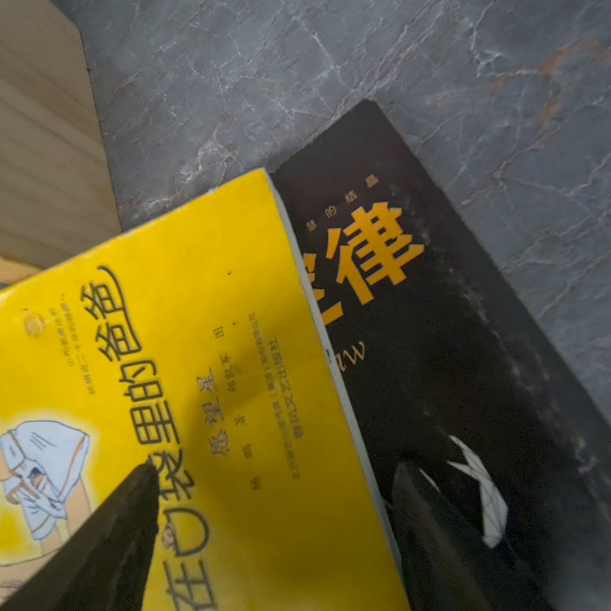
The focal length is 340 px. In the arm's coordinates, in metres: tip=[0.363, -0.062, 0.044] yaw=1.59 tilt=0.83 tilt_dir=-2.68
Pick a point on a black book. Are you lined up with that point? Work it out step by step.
Black book: pixel (454, 344)
Spot straight below the gripper: (275, 485)
Error right in the image ≈ 0.051 m
Error up in the image ≈ 0.036 m
Image right, in the arm's axes = (cos(yaw), sin(yaw)) = (cos(1.59), sin(1.59)) = (-0.019, 1.000)
Image up, in the arm's axes = (-sin(yaw), cos(yaw)) = (-1.000, -0.019)
Move = error right * image right + error up * image up = 0.051 * (-0.019, 1.000) + 0.036 * (-1.000, -0.019) = (-0.037, 0.050) m
New position = tip + move = (0.363, -0.062) + (-0.037, 0.050) = (0.326, -0.012) m
Distance to move = sqrt((-0.037)^2 + 0.050^2) = 0.062 m
Lined up (within 0.02 m)? 0.062 >= 0.02, so no
